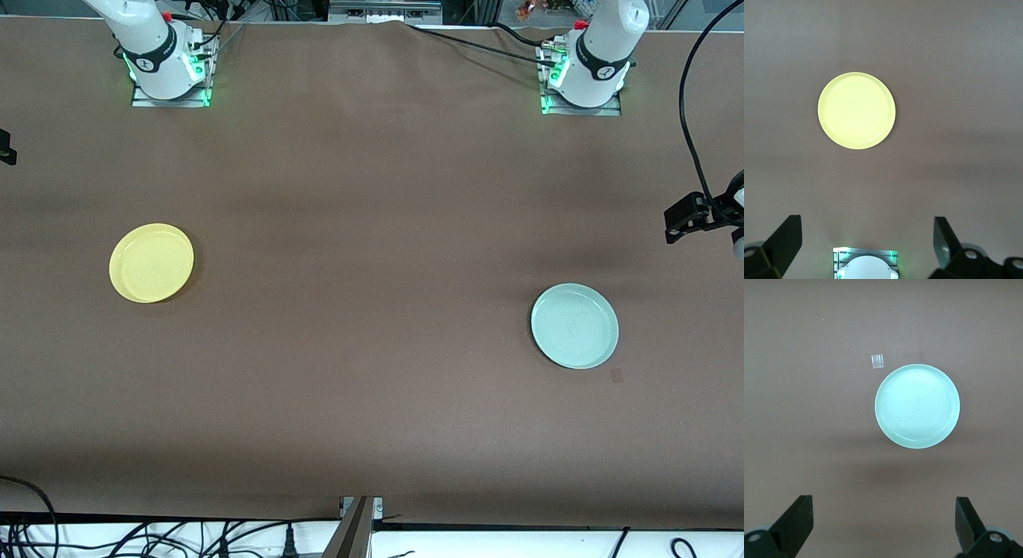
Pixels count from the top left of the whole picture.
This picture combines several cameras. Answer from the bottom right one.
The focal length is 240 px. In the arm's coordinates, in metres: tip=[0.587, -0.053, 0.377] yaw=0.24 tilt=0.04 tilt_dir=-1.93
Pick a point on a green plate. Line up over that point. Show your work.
Green plate: pixel (916, 405)
Spot straight below the gripper: (899, 418)
Gap right in the picture ≈ 0.040 m
Gap up in the picture ≈ 0.027 m
Picture right, in the arm's axes = (cos(yaw), sin(yaw)) = (cos(0.24), sin(0.24)) = (0.971, 0.238)
Picture up, in the arm's axes = (-sin(yaw), cos(yaw)) = (-0.238, 0.971)
Move = gap right × picture right + gap up × picture up = 0.040 × (0.971, 0.238) + 0.027 × (-0.238, 0.971) = (0.032, 0.036) m
New position = tip + move = (0.587, -0.053) + (0.032, 0.036) = (0.619, -0.017) m
Length of the move = √(0.032² + 0.036²) = 0.048 m
Lined up before the move (within 0.02 m)? 0.048 ≥ 0.02, so no
